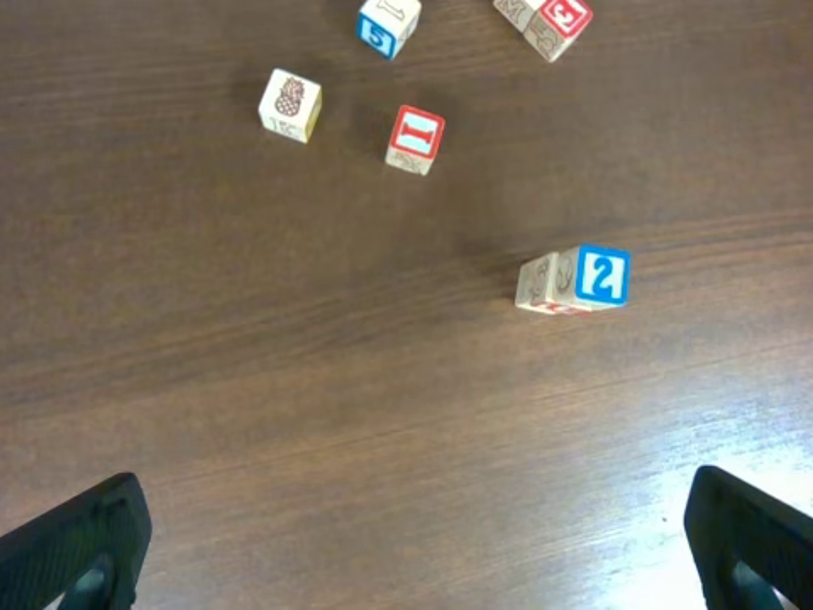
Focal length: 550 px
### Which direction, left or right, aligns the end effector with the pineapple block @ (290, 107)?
left

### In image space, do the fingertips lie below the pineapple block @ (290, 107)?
yes

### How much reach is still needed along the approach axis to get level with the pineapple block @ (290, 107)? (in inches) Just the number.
11.4

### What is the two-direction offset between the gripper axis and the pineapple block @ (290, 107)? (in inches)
3.2 left, 1.3 up

